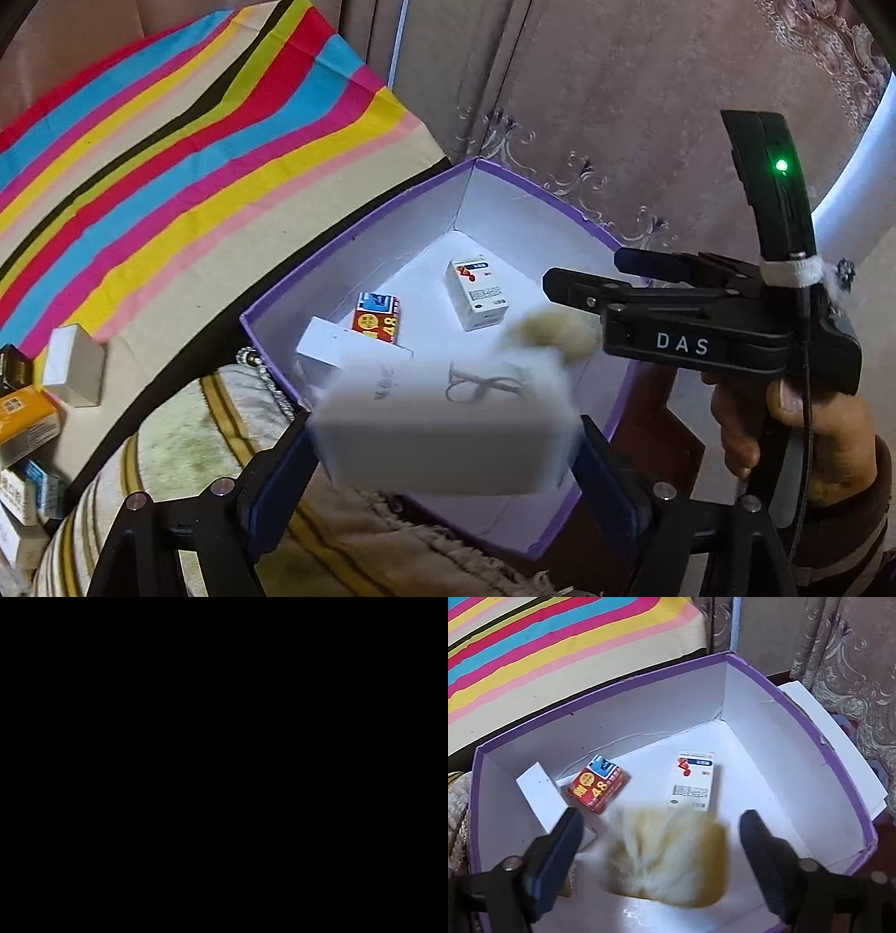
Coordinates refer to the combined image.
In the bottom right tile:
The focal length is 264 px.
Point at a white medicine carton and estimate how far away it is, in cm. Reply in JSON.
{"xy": [692, 783], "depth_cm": 26.3}
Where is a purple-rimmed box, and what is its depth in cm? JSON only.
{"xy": [786, 760], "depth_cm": 25.0}
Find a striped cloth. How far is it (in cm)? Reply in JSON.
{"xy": [509, 617], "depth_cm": 43.3}
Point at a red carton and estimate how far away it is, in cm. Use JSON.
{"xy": [599, 787], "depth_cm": 28.4}
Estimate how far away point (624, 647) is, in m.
0.300
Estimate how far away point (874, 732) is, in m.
0.651
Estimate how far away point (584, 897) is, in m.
0.240
